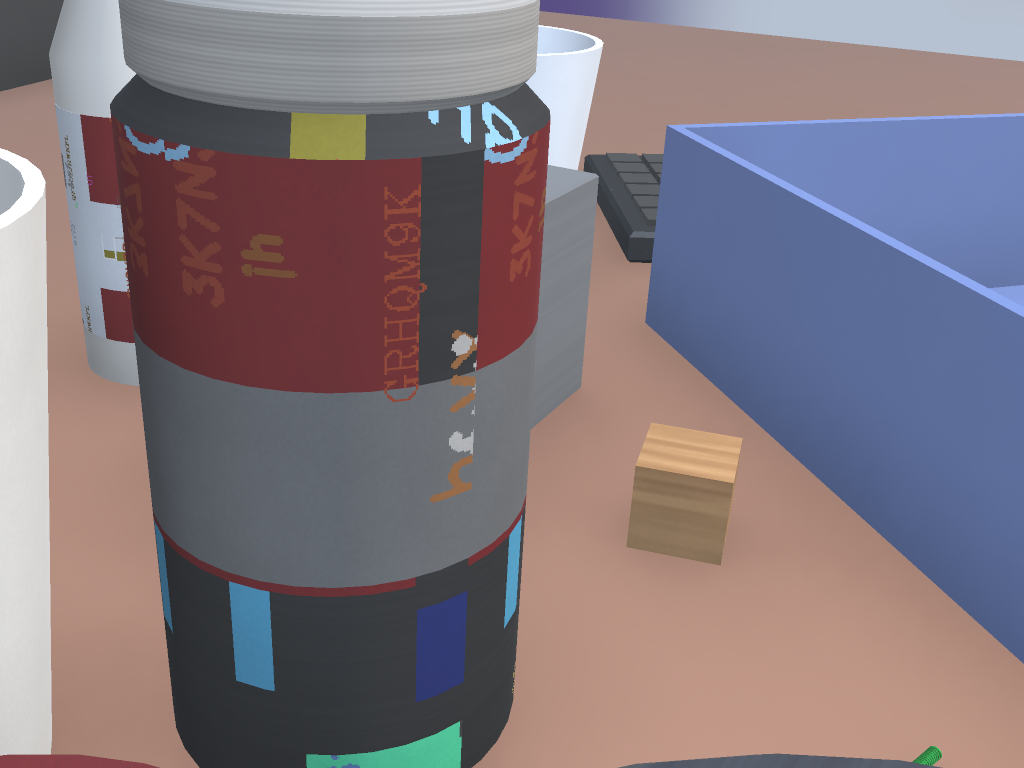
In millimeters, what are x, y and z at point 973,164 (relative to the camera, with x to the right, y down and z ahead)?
(180, -86, 443)

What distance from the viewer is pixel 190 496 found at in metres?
0.181

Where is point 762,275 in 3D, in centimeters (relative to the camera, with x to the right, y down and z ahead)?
(7.7, -3.3, 34.8)

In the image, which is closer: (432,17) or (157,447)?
(432,17)

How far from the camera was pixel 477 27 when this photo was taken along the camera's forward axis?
0.155m

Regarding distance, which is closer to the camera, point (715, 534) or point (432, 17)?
point (432, 17)

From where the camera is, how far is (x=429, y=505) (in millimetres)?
180

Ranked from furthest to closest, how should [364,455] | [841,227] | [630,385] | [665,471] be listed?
1. [630,385]
2. [841,227]
3. [665,471]
4. [364,455]

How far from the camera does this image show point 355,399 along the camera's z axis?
0.547 feet

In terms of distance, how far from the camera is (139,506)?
0.300m

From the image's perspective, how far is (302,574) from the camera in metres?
0.180

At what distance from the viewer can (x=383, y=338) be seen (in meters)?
0.164

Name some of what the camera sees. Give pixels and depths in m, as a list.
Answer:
- block (683, 493): 0.283 m

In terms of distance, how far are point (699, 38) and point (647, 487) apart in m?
0.849

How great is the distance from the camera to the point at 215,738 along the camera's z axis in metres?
0.203

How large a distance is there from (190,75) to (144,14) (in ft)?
0.037

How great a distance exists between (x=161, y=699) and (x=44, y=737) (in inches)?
1.08

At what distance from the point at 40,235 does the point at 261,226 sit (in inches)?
1.67
